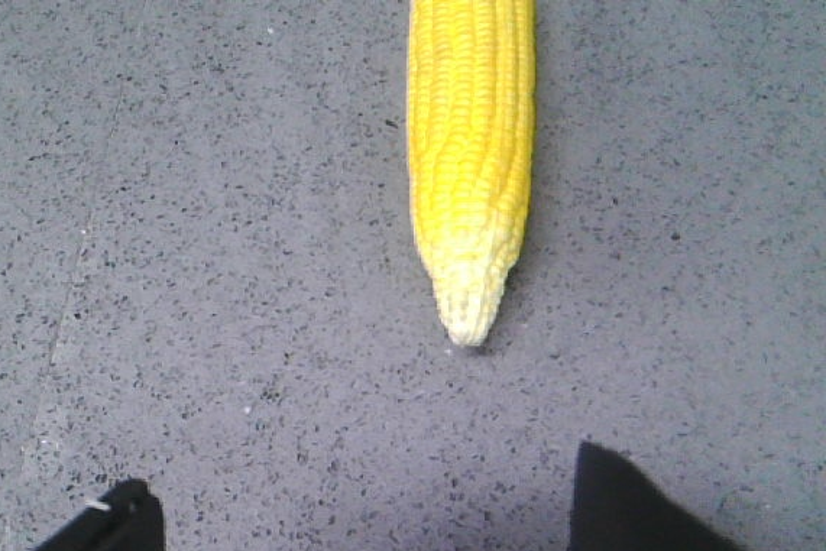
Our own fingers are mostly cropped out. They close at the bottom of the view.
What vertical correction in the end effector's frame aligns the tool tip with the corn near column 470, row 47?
Up by 7.6 centimeters.

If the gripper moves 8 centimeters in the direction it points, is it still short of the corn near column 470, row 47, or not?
Yes.

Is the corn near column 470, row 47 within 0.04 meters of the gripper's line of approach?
No.

